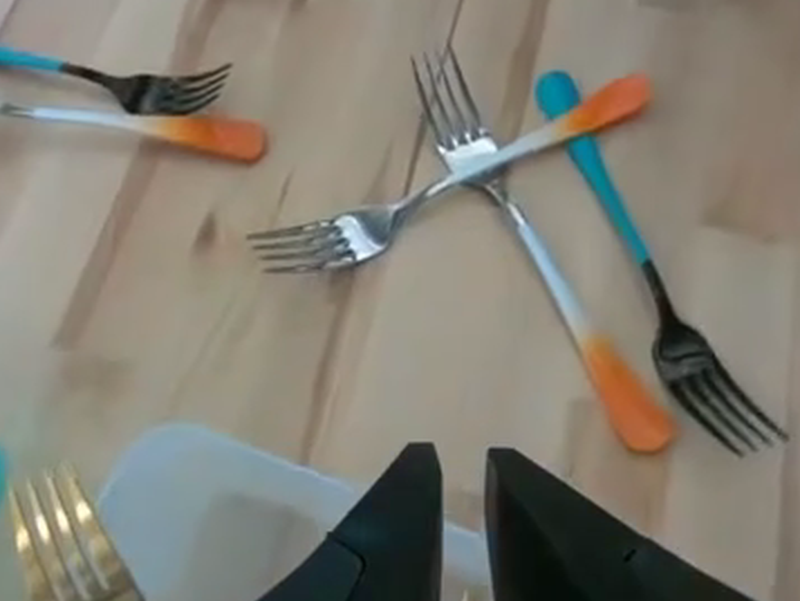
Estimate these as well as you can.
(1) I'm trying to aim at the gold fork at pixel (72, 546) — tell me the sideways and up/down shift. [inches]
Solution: Left by 4.1 in, then down by 2.8 in.
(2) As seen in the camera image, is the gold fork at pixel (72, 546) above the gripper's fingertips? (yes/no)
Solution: No.
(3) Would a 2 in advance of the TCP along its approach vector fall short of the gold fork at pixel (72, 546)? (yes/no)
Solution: Yes.
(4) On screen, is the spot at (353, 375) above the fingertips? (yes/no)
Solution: Yes.
